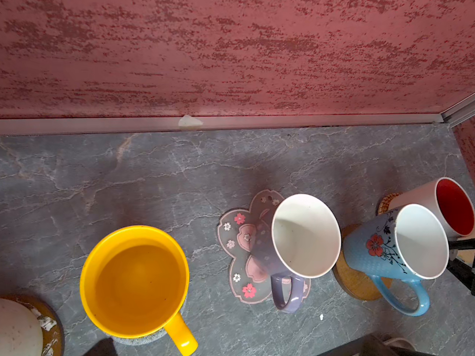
Tell me the distance between the camera and the light blue mug located at (396, 246). [centimetres] Format: JSON

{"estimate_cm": 27.5}

tool tip to the pink flower coaster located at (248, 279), distance please
[centimetres] Format: JSON

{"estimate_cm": 23.9}

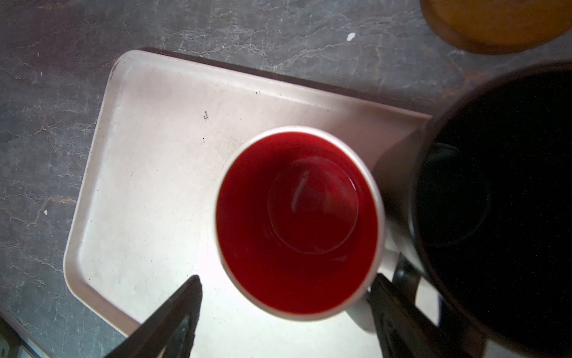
Tell me the distance between the camera and the black mug. [centimetres] Format: JSON

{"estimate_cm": 13.4}

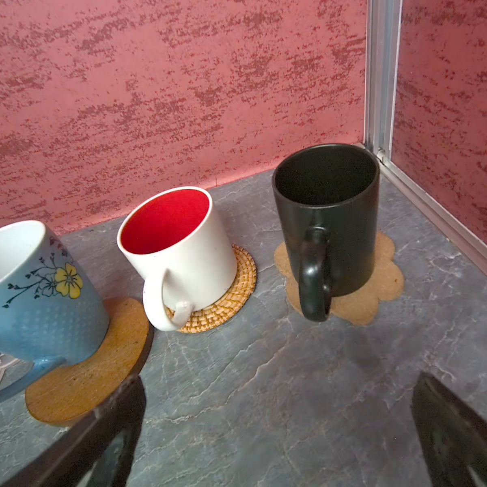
Tell me the distance between the camera and the red-lined cup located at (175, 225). [centimetres] Format: JSON

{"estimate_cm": 27.7}

